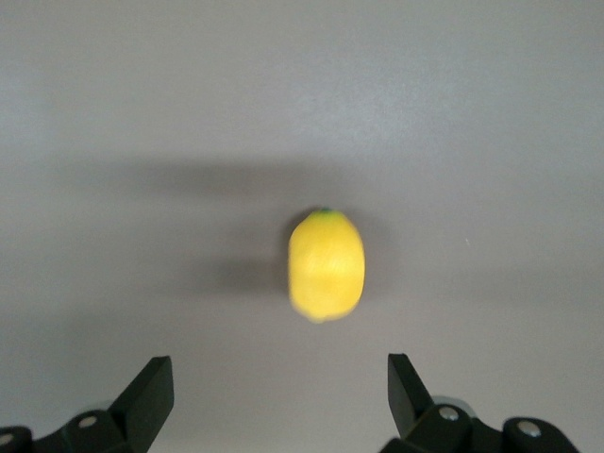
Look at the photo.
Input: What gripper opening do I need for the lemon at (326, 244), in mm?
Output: 58 mm
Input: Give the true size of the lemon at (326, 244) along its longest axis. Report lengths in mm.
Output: 87 mm
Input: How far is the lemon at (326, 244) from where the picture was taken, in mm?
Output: 271 mm
